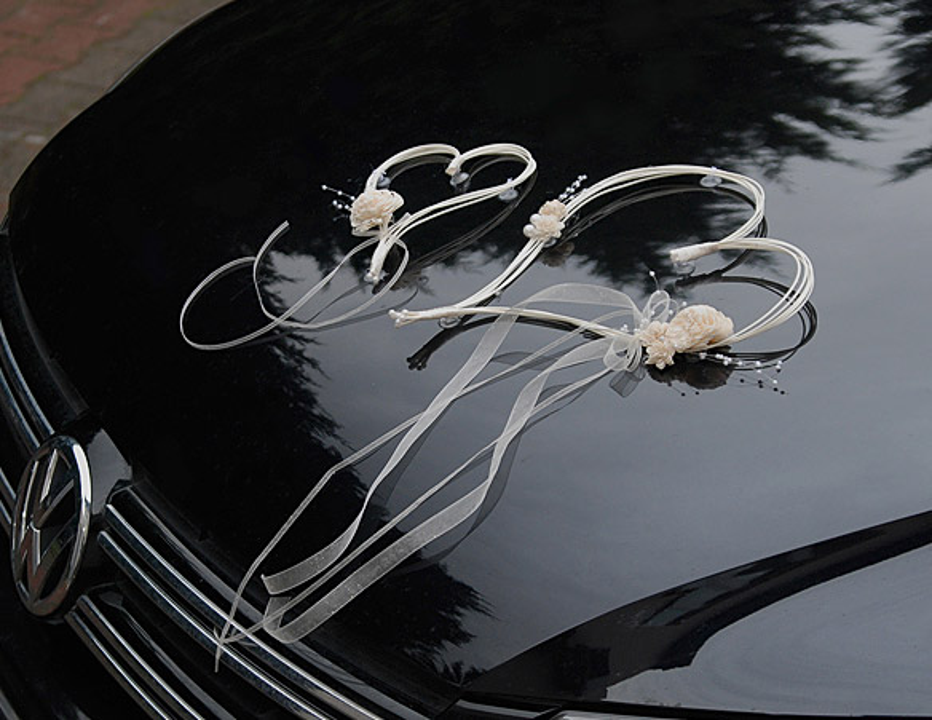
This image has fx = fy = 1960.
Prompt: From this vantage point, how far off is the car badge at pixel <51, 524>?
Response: Roughly 179.2 cm.

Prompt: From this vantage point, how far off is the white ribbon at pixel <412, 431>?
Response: Roughly 157.0 cm.

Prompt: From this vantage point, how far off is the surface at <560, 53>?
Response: Roughly 193.6 cm.

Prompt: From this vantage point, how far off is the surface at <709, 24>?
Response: Roughly 192.9 cm.

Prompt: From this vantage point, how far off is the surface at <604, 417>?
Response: Roughly 154.3 cm.

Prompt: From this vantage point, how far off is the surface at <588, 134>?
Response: Roughly 180.5 cm.

